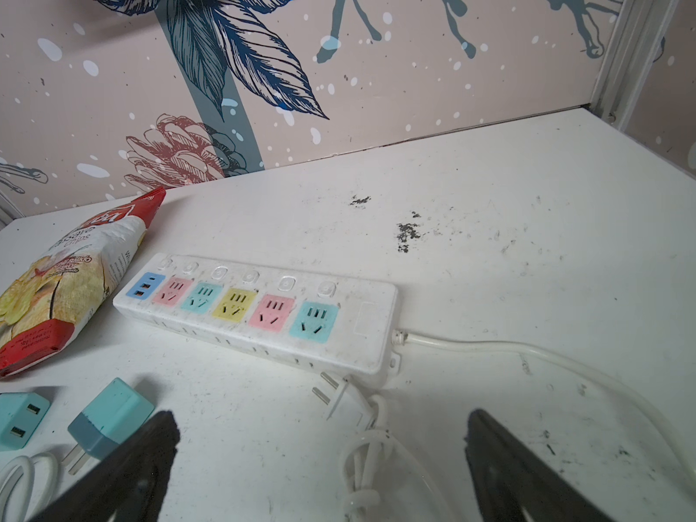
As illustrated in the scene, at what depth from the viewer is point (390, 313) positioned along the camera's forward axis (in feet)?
0.77

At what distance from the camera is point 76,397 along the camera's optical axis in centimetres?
26.0

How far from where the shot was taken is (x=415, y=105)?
0.50 m

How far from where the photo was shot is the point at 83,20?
41.2 cm

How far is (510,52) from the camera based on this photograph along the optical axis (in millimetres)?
455

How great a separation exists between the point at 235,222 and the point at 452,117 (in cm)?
39.5

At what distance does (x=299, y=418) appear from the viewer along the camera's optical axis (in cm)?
22.1

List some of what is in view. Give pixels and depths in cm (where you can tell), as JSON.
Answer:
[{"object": "long power strip", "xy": [257, 311], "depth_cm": 25.8}, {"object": "knotted white cord", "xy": [360, 443]}]

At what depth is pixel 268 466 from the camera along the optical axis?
0.20m

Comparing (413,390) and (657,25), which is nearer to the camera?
(413,390)

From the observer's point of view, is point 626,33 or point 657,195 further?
point 626,33

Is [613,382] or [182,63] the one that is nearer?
[613,382]

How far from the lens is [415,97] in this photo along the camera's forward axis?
0.49m

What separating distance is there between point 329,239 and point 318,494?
23.6 cm

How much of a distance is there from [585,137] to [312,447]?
47.6 centimetres

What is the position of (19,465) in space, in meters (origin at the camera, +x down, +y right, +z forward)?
(0.161, -0.277, 0.223)

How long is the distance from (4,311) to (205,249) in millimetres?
239

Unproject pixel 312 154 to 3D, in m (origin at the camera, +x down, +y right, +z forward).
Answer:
(-0.189, -0.068, 0.549)
